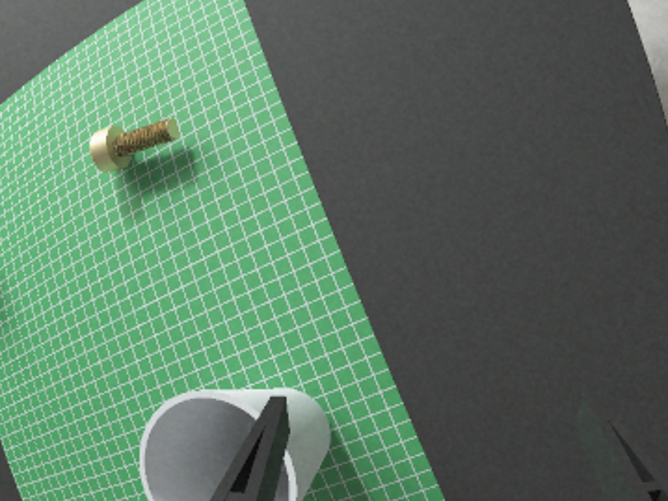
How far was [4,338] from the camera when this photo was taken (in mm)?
371

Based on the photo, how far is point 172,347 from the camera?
32.9 cm

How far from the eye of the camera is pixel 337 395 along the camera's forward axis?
0.299 m

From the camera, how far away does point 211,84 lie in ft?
1.137

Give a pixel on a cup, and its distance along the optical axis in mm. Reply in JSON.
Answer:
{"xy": [209, 444], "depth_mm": 267}

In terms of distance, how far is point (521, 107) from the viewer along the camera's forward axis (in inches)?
11.53

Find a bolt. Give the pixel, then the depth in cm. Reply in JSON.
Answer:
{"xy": [121, 144], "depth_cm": 33.3}

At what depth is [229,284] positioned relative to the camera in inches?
12.76

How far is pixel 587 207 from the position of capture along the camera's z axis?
276mm
